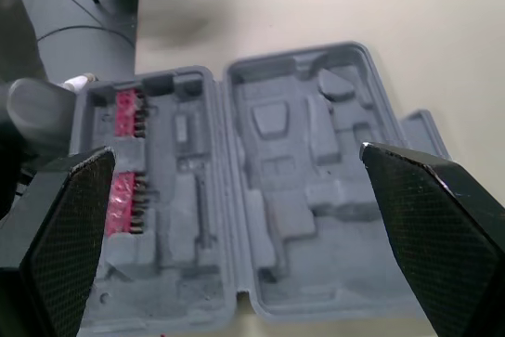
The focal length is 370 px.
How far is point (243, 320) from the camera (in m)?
0.23
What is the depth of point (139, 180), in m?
0.28
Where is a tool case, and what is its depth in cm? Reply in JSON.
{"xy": [262, 209], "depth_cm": 24.6}
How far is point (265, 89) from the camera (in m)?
0.30
